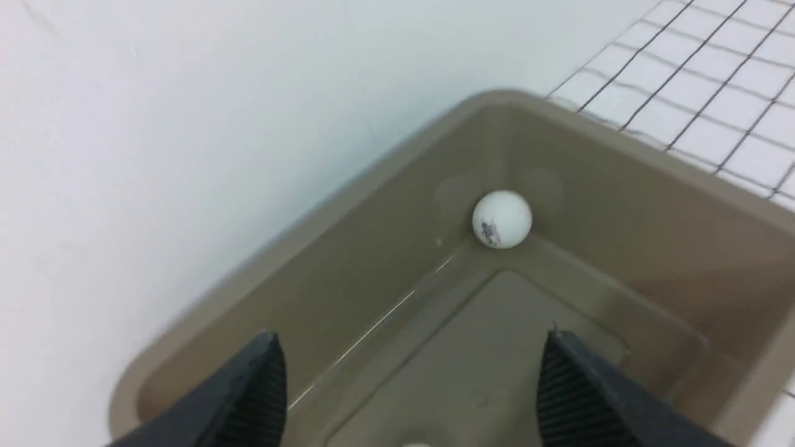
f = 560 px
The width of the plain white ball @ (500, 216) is 40 millimeters.
